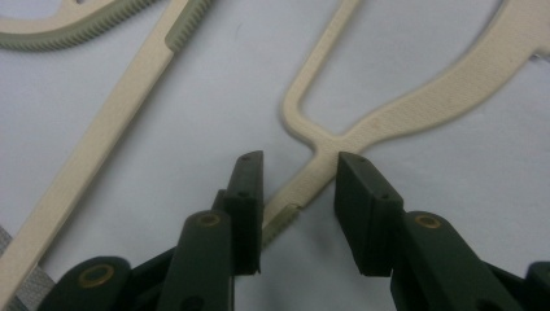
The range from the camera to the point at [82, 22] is 0.11 m.
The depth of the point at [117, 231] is 0.10 m.
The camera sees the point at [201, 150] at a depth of 0.11 m.
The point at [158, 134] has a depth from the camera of 0.10 m.
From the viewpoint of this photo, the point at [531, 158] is 0.11 m away.
